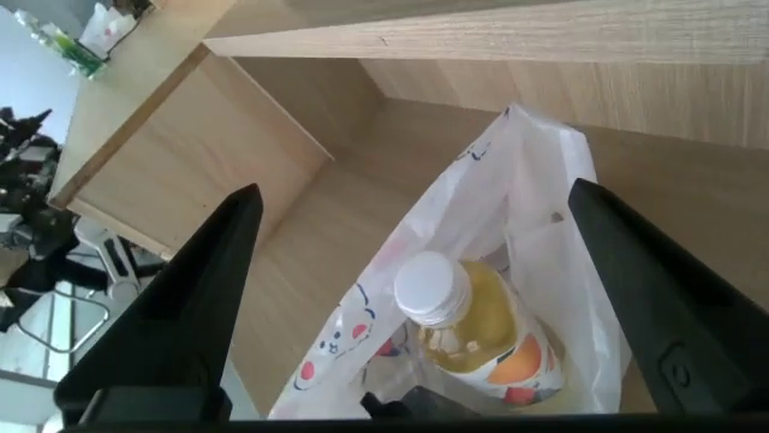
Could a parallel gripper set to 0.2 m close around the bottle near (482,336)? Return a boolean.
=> True
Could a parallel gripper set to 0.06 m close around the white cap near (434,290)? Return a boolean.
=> True
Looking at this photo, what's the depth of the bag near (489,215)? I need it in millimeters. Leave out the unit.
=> 288
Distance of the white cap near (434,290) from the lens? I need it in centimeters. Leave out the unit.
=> 20.5
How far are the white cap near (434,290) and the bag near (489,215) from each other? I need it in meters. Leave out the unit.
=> 0.105
